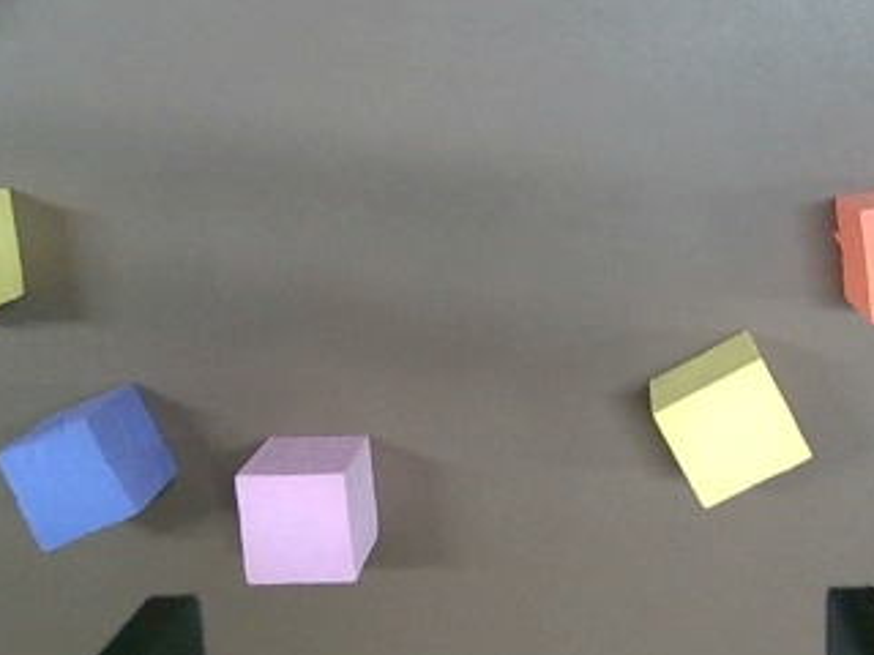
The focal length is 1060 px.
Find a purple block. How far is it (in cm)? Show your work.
Position in the image: (304, 489)
Edge pixels: (305, 438), (305, 582)
Apparent size = 582 - 438 = 144 px
Physical size ≈ 7.8 cm
Depth = focal length × physical size / apparent size = 1060 × 7.8 / 144 = 57.4 cm
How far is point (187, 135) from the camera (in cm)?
58.6
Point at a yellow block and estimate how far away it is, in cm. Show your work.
Position in the image: (725, 418)
Edge pixels: (694, 361), (757, 482)
Apparent size = √((757 - 694)² + (482 - 361)²) = 136 px
Physical size ≈ 7.1 cm
Depth = focal length × physical size / apparent size = 1060 × 7.1 / 136 = 55.3 cm
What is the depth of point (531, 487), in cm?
61.3
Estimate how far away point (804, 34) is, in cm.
56.7
